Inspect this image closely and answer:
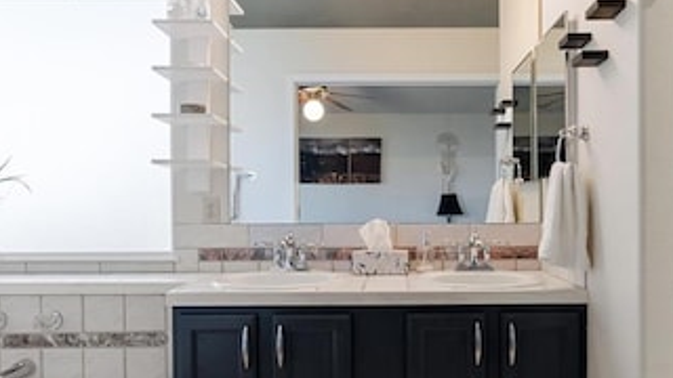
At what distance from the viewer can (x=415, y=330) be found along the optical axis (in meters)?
2.04

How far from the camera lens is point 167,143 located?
2.87 m

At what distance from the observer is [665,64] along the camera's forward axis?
151 centimetres

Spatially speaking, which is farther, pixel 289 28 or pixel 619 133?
pixel 289 28

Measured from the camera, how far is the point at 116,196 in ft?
9.46

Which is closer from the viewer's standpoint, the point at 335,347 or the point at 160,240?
the point at 335,347

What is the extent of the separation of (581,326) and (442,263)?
0.77 m

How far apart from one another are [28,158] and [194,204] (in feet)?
2.67

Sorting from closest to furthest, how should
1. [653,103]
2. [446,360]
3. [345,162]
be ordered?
1. [653,103]
2. [446,360]
3. [345,162]

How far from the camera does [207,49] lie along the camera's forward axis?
2.79m

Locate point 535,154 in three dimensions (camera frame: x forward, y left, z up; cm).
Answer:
(254, -86, 15)

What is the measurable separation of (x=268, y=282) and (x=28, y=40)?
5.33 ft

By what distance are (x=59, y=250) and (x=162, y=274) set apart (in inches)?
19.8

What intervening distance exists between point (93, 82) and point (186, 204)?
28.6 inches

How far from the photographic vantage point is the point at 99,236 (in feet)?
9.42

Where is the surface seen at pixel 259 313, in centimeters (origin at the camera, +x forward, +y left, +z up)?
(210, 26, -43)

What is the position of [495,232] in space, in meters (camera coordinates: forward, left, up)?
(2.63, -0.72, -0.19)

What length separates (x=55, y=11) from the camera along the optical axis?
2.97m

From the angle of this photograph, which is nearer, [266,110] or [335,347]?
[335,347]

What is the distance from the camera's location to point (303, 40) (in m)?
2.78

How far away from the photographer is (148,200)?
287cm

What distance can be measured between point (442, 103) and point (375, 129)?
324 mm

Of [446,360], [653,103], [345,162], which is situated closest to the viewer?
[653,103]
